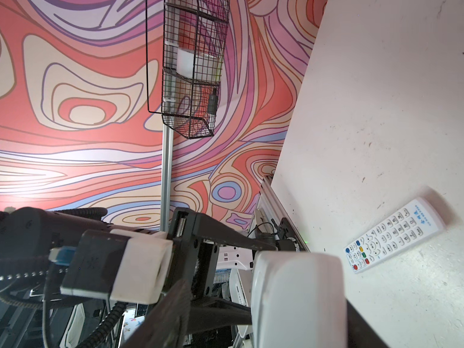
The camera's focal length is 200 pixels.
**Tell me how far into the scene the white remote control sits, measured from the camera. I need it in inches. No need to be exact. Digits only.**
11

